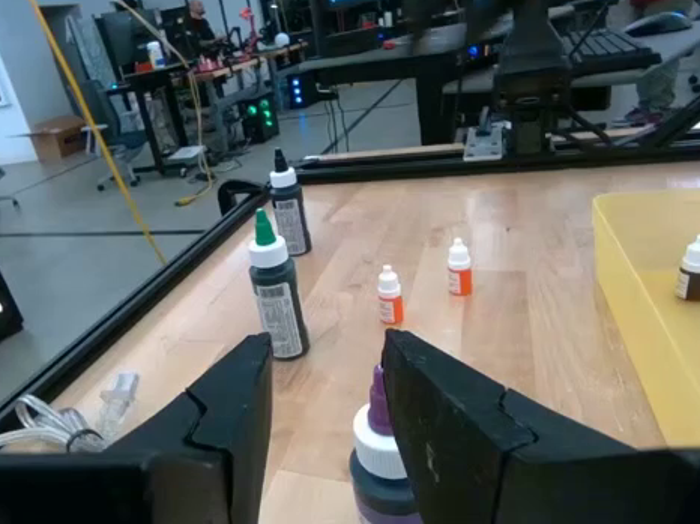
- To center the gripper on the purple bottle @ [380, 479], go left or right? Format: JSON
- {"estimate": "right"}
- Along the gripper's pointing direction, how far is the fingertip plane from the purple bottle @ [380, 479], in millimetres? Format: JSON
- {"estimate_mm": 73}
